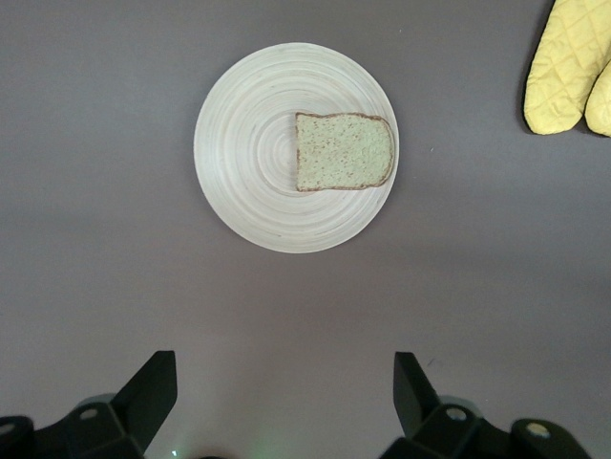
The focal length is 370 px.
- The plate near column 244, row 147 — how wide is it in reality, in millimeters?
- Somewhere near 299 mm.
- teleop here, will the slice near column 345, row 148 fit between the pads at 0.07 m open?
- No
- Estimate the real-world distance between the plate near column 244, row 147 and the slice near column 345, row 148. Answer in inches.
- Straight line: 6.0 in.
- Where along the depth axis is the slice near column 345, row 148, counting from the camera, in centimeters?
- Roughly 54.4 cm.
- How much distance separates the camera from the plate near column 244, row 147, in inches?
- 22.1 in from the camera.
